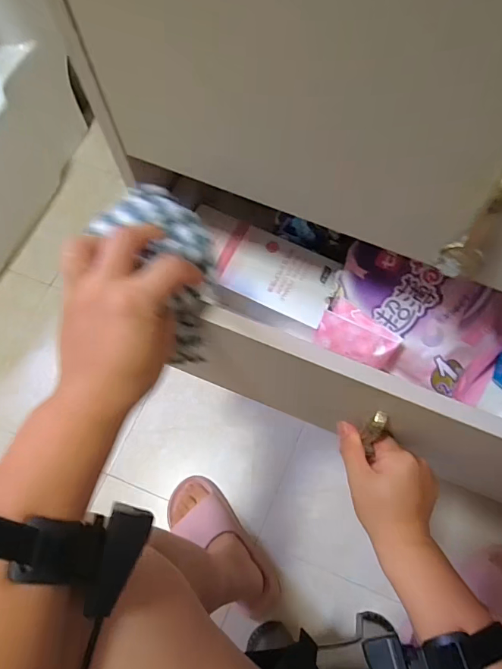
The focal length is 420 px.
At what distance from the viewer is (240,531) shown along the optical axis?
70.2 centimetres

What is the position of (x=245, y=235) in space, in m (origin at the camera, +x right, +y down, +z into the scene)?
(-0.005, -0.103, 0.481)

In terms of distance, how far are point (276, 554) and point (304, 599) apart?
88mm

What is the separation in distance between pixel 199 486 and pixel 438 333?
0.498 metres

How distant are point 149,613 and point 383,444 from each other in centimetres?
24.2

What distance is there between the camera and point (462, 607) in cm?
28.5

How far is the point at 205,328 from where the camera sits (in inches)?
13.41

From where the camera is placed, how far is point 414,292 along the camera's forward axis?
1.383 ft

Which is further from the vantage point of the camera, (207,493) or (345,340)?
(207,493)

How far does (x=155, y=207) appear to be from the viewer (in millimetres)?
331

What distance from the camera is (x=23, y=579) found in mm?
221

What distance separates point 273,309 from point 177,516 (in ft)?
1.458

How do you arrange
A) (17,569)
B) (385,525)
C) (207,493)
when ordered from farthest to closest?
(207,493) → (385,525) → (17,569)

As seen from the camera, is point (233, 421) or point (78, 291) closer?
point (78, 291)

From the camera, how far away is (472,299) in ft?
1.340

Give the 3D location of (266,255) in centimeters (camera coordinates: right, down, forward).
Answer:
(1.7, -8.1, 47.0)

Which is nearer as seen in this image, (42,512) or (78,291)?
(42,512)

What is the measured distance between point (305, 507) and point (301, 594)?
14.5 cm

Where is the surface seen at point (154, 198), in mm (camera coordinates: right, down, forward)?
(-71, -98, 339)

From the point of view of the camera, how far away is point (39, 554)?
22.9 cm

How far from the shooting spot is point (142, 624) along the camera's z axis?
11.79 inches

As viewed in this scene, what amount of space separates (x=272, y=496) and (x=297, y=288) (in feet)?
1.483

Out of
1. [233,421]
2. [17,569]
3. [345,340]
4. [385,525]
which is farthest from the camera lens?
[233,421]
